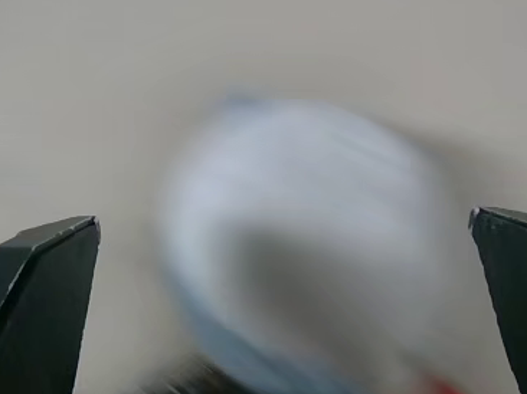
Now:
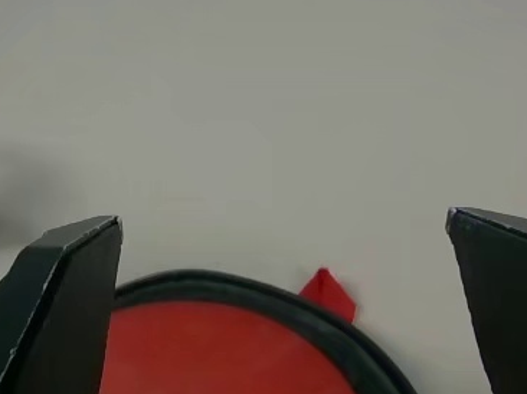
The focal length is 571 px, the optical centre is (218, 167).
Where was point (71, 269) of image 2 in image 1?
on the gripper
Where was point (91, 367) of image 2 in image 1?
on the gripper
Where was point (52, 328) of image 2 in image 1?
on the gripper
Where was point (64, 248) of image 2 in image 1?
on the gripper
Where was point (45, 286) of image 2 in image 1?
on the gripper
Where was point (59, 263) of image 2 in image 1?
on the gripper
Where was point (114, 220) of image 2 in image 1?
on the gripper
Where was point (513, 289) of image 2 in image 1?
on the gripper
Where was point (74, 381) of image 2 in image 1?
on the gripper
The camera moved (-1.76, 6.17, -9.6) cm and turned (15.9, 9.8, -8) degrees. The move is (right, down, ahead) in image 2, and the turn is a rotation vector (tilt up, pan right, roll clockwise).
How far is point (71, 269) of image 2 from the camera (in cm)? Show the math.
In image 1: it moves with the camera, so can't triangulate
Depth ≈ 7.5 cm
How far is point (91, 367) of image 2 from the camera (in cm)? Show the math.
In image 1: it moves with the camera, so can't triangulate
Depth ≈ 8.2 cm
